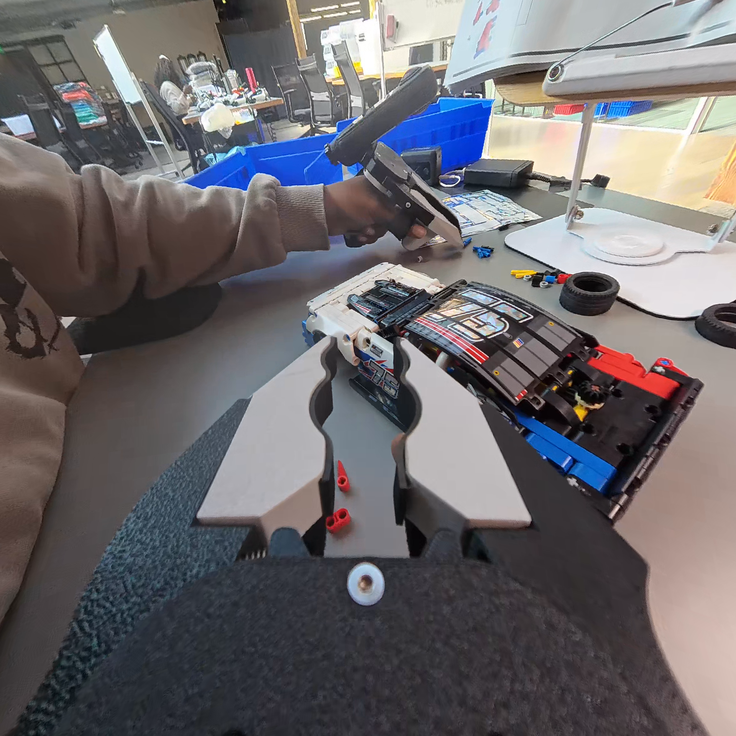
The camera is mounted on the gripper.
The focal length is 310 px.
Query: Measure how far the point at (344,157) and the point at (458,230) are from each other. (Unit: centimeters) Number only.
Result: 16.1
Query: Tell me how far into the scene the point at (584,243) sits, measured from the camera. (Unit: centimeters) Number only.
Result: 36.3
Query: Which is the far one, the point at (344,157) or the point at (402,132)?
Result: point at (402,132)
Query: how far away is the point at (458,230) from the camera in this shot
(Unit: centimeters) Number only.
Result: 39.1
